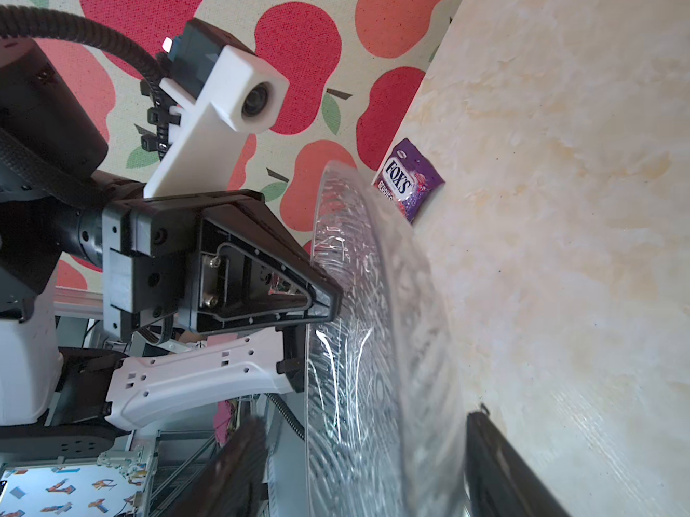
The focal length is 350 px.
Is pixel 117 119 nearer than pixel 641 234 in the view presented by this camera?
No

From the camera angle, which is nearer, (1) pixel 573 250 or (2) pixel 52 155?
(2) pixel 52 155

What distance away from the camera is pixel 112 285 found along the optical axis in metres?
0.172

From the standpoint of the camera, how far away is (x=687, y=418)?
211mm

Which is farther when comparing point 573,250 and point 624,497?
point 573,250

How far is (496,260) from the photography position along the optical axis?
35.5 cm

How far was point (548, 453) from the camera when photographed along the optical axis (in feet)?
0.927

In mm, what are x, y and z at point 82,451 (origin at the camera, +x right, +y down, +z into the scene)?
(-261, 178, 375)

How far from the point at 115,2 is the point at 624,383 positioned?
658 mm

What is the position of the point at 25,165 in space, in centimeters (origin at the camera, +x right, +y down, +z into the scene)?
(-15.5, -4.3, 17.5)

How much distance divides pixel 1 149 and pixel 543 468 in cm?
39.8

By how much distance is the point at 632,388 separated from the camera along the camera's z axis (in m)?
0.238

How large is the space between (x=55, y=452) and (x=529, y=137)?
554mm

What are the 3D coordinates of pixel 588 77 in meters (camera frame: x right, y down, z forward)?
(0.223, -0.155, 0.295)

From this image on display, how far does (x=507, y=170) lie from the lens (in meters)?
0.360

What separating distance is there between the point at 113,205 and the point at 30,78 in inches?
2.79

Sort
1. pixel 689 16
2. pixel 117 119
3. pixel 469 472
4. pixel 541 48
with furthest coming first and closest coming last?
pixel 117 119, pixel 541 48, pixel 689 16, pixel 469 472

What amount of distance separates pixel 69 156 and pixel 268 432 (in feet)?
1.901

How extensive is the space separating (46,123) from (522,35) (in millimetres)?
439

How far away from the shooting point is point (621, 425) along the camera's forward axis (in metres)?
0.241

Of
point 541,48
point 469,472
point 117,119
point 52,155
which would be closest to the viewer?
point 469,472

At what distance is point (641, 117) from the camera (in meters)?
0.253

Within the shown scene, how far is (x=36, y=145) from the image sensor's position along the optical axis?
7.05 inches
